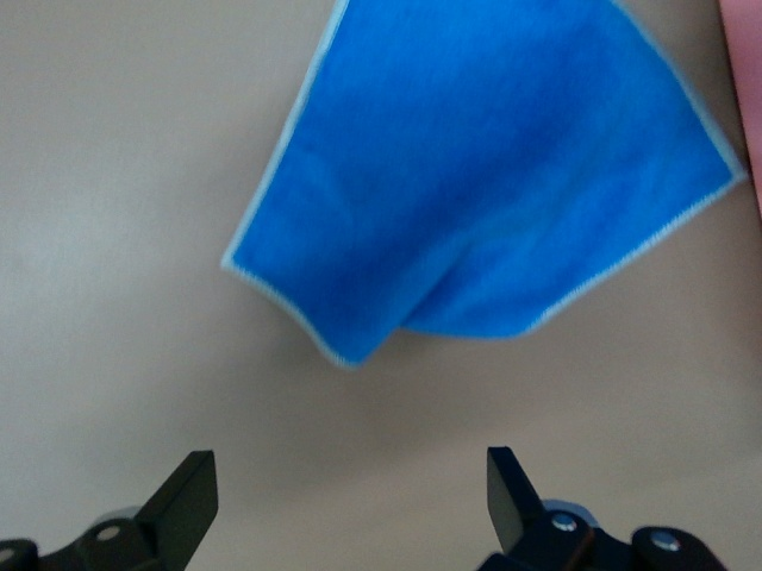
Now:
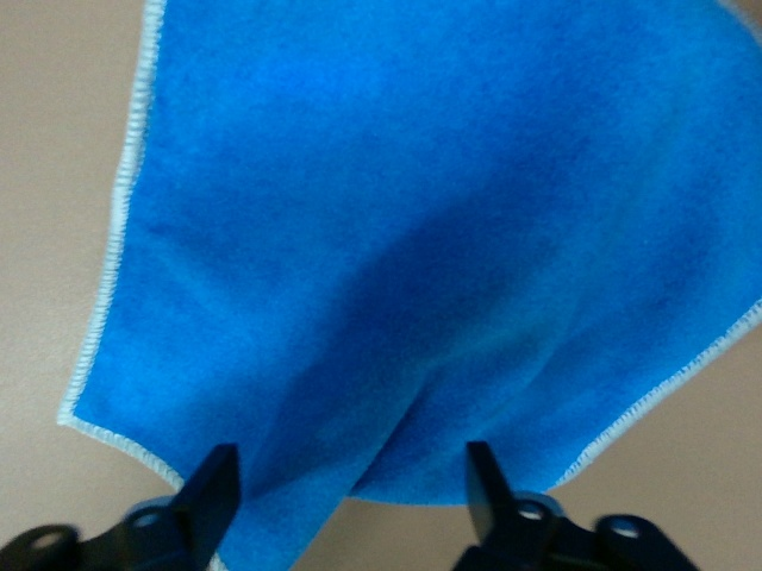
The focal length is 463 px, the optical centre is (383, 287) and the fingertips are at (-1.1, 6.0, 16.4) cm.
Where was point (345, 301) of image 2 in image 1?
[416, 202]
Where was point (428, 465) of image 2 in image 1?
[452, 309]
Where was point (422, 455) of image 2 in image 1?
[449, 301]
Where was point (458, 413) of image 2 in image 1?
[475, 277]
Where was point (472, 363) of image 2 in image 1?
[488, 245]
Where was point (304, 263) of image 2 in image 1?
[393, 177]
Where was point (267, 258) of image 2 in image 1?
[371, 172]
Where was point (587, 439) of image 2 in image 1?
[547, 305]
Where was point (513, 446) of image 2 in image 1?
[503, 304]
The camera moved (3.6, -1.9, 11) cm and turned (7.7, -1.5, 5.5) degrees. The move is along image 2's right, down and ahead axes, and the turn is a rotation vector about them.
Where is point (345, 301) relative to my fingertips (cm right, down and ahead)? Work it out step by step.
In image 1: (416, 202)
Lens distortion: small
Without the rotation = (416, 202) rotated by (-7.7, 1.5, -5.5) degrees = (422, 262)
Parallax in x = 422 - 345 = 77 px
Pixels from centre = 422 - 383 = 39 px
Depth = (focal length * move right - pixels from centre * move ahead) / parallax = (463 * 3.6 - 39 * 11) / 77 = (1666.8 - 429) / 77 = 1237.8 / 77 = 16.1 cm
Right of the camera = (x - centre x) * depth / focal length = (345 - 383) * 16.1 / 463 = -1.3 cm
Down from the camera = (y - centre y) * depth / focal length = (301 - 287) * 16.1 / 463 = 0.5 cm
From the fingertips = (right, down, depth) - fingertips = (-1.3, 0.5, 16.1) - (-1.1, 6.0, 16.4) = (-0.2, -5.5, -0.3) cm
Would closing now pinch that exact spot? no
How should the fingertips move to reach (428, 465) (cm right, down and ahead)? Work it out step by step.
In image 1: (452, 309)
Lens distortion: small
Without the rotation = (452, 309) rotated by (-7.7, 1.5, -5.5) degrees = (470, 365)
Parallax in y = 365 - 465 = -100 px
Pixels from centre = 365 - 287 = 78 px
Depth = (focal length * move down - pixels from centre * move ahead) / parallax = (463 * (-1.9) - 78 * 11) / (-100) = (-879.7 - 858) / (-100) = -1737.7 / (-100) = 17.4 cm
Right of the camera = (x - centre x) * depth / focal length = (428 - 383) * 17.4 / 463 = 1.7 cm
Down from the camera = (y - centre y) * depth / focal length = (465 - 287) * 17.4 / 463 = 6.7 cm
From the fingertips = (right, down, depth) - fingertips = (1.7, 6.7, 17.4) - (-1.1, 6.0, 16.4) = (2.8, 0.7, 1.0) cm
Would closing now pinch that exact spot? maybe
